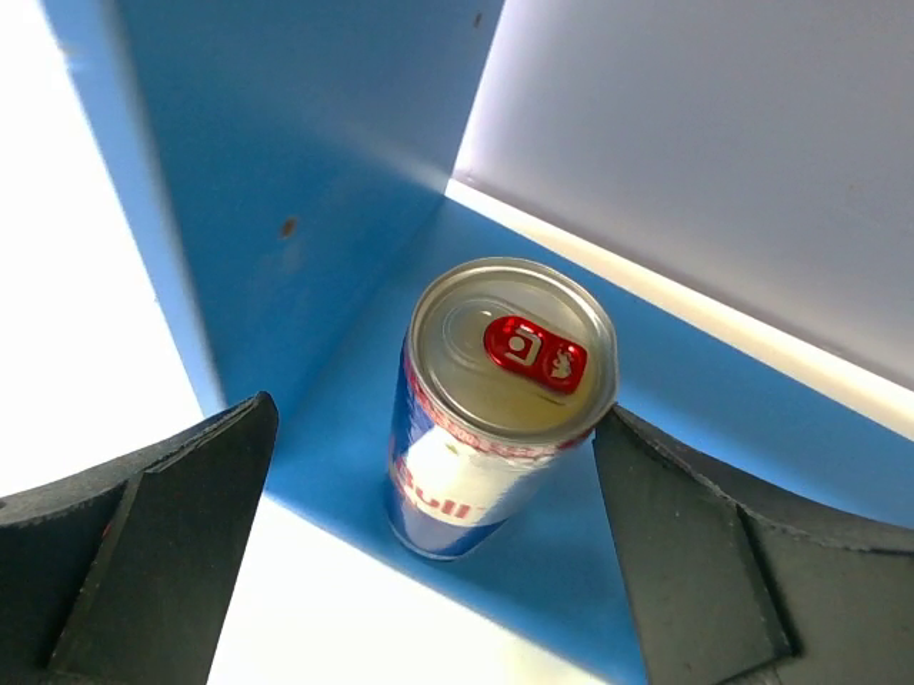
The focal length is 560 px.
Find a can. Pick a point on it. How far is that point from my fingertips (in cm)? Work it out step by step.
Where the fingertips would meet: pixel (432, 412), depth ≈ 14.9 cm
Can: pixel (509, 378), depth ≈ 12.8 cm
Forward = object depth - fingertip depth = 12.8 - 14.9 = -2.1 cm
Right of the fingertips ≈ 1.8 cm
Down from the fingertips ≈ -1.0 cm
Total distance = √(forward² + right² + down²) = √((-2.1)² + 1.8² + (-1.0)²) = 2.9 cm
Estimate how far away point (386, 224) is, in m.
0.246
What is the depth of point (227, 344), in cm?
15.2
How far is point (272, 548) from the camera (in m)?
0.229
